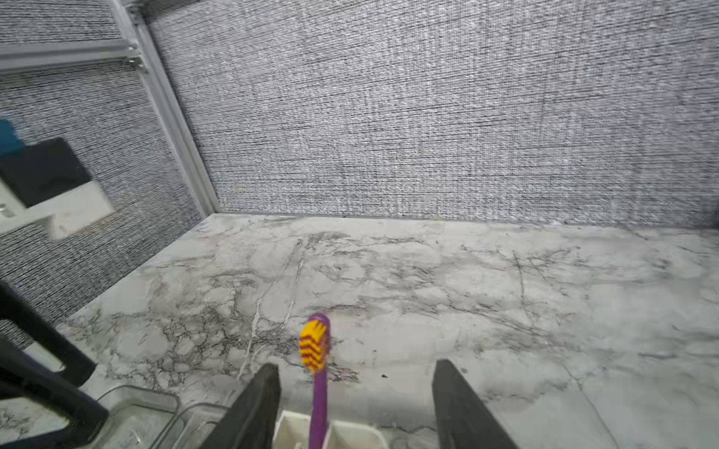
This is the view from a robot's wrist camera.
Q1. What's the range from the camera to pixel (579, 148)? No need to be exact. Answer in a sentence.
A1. The distance from the camera to pixel (579, 148) is 430 mm.

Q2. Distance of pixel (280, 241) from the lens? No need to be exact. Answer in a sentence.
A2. Pixel (280, 241) is at a depth of 629 mm.

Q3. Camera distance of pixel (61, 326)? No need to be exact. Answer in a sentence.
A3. Pixel (61, 326) appears at a camera distance of 514 mm.

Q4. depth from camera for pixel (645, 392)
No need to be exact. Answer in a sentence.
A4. From the viewpoint of this photo, pixel (645, 392) is 272 mm away.

